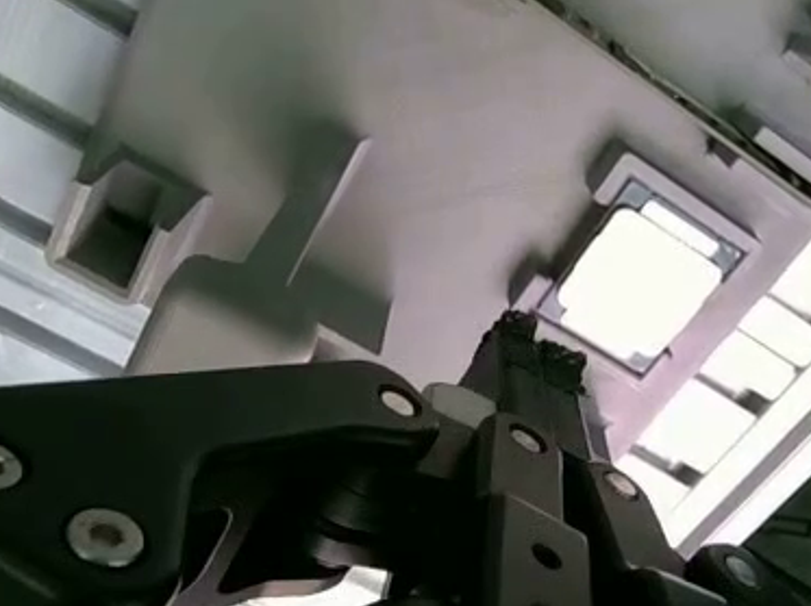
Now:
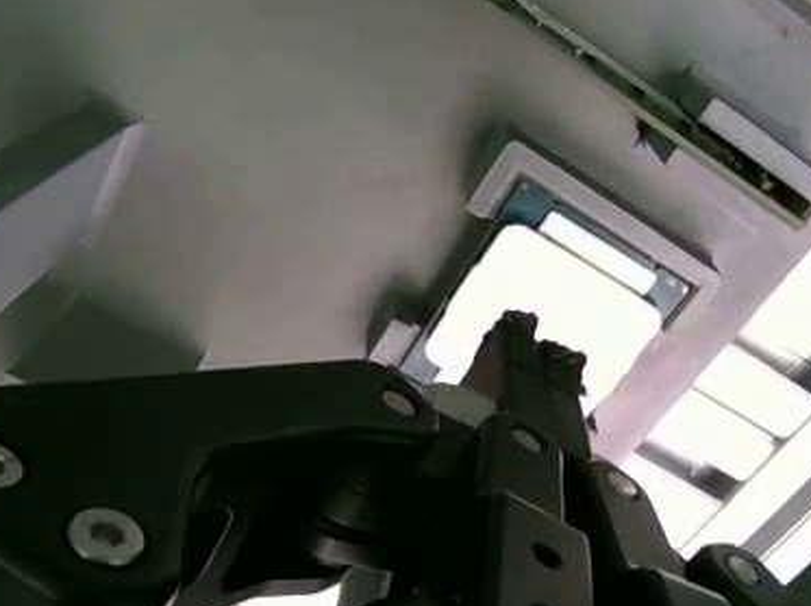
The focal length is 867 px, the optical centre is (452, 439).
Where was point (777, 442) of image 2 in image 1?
[797, 370]
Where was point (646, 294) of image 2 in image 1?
[711, 257]
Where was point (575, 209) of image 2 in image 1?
[665, 199]
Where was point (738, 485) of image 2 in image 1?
[768, 404]
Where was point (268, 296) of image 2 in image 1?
[442, 260]
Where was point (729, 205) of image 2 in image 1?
[769, 196]
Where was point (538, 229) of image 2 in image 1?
[639, 212]
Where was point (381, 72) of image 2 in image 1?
[536, 106]
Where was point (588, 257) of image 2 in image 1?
[672, 231]
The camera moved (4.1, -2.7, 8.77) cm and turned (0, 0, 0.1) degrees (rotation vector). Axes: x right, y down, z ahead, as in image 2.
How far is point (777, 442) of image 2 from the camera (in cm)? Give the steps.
Match in image 1: (797, 370)
Lens distortion: small
With the camera's turn undone = (797, 370) rotated by (0, 0, -0.1) degrees = (797, 369)
Parallax in y = 369 - 442 = -73 px
Pixels from centre = 369 - 439 = -70 px
Depth = (focal length * move down - pixels from centre * move ahead) / parallax = (867 * (-2.7) - (-70) * 8.77) / (-73) = (-2340.9 - (-613.9)) / (-73) = -1727 / (-73) = 23.7 cm
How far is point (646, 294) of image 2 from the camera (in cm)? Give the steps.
Match in image 1: (711, 257)
Lens distortion: small
With the camera's turn undone = (711, 257) rotated by (0, 0, -0.1) degrees = (711, 257)
Parallax in x = 711 - 646 = 65 px
Pixels from centre = 711 - 452 = 259 px
Depth = (focal length * move right - pixels from centre * move ahead) / parallax = (867 * 4.1 - 259 * 8.77) / 65 = (3554.7 - 2271.43) / 65 = 1283.27 / 65 = 19.7 cm
